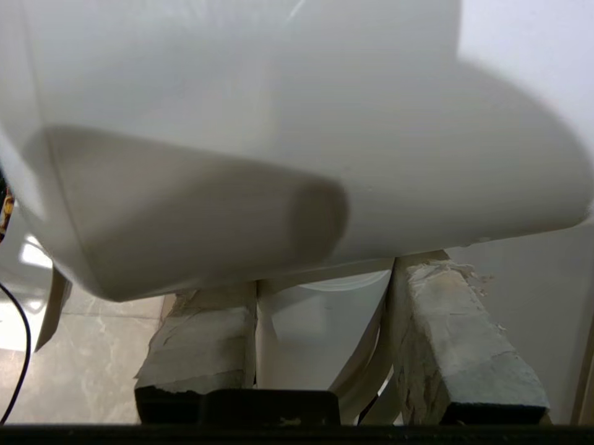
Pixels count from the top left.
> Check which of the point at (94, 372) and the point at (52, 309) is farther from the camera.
the point at (94, 372)
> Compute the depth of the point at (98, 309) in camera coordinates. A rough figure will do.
about 1.05 metres
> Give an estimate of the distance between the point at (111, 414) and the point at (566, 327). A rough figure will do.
about 1.25 metres
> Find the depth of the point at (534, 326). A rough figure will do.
about 1.04 metres
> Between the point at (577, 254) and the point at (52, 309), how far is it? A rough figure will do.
about 1.27 metres
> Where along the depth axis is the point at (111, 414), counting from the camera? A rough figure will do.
about 1.08 metres
